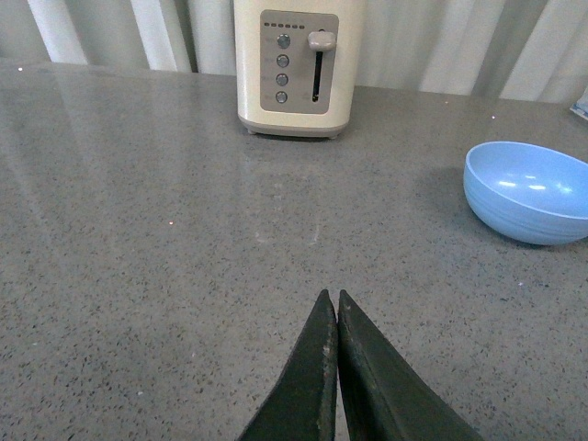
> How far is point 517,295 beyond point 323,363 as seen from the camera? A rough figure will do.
Estimated 0.23 m.
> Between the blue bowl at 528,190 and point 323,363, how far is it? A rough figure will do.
About 0.42 m, straight-line.
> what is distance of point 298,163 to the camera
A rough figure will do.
It's 0.49 m away.
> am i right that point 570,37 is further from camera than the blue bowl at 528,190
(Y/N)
Y.
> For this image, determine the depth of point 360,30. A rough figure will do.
Around 0.43 m.
